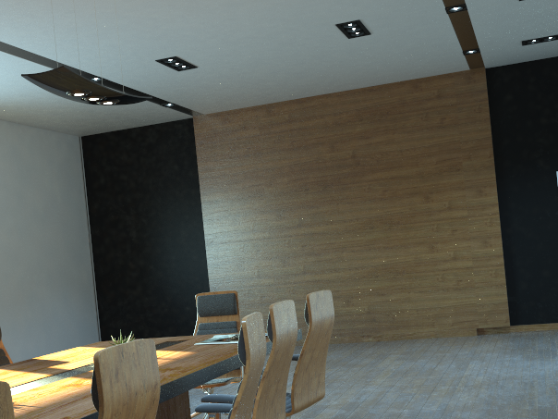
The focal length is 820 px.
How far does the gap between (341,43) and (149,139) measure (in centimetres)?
480

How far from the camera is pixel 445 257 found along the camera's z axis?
38.7 ft

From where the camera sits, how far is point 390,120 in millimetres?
12086

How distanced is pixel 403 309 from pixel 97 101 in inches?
293

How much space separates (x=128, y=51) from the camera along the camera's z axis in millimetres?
8805

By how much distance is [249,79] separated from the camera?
10.8 metres

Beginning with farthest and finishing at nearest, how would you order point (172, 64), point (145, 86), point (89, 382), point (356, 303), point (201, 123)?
point (201, 123) > point (356, 303) > point (145, 86) > point (172, 64) > point (89, 382)

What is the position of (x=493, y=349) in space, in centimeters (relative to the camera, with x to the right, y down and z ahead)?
(261, 170, 1007)

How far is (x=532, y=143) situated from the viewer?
11.6 m

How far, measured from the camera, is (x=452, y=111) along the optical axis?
38.8ft

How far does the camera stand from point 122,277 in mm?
13400

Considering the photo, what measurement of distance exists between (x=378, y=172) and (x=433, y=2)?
4.07 metres

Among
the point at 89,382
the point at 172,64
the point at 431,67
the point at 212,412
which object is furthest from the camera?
the point at 431,67

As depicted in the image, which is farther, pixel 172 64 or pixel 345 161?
pixel 345 161

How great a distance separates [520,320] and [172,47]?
6.20 metres

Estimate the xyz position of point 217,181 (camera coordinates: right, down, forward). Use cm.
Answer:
(-97, -43, 1285)

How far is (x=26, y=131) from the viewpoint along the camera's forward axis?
12.2 metres

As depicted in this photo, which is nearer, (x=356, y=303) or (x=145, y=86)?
(x=145, y=86)

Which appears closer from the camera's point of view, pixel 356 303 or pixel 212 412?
pixel 212 412

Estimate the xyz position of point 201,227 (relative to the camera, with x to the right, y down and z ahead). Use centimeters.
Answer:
(-123, 28, 1301)

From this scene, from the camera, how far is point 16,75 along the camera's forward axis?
30.4 feet

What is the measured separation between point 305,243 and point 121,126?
3553mm

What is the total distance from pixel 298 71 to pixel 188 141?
3.03m
